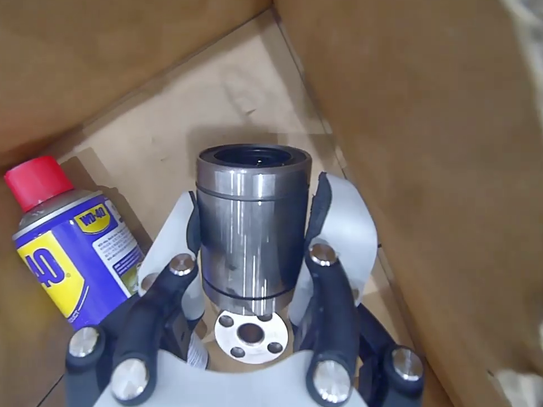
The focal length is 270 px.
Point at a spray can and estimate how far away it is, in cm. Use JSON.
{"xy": [71, 237], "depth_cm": 15.3}
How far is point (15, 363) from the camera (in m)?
0.142
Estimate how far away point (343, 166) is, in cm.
17.8
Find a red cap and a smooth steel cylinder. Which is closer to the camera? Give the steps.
Red cap: pixel (37, 180), depth ≈ 16.1 cm
Smooth steel cylinder: pixel (253, 190), depth ≈ 10.0 cm
Comparison: 10.0 < 16.1
Answer: smooth steel cylinder
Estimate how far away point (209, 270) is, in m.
0.119
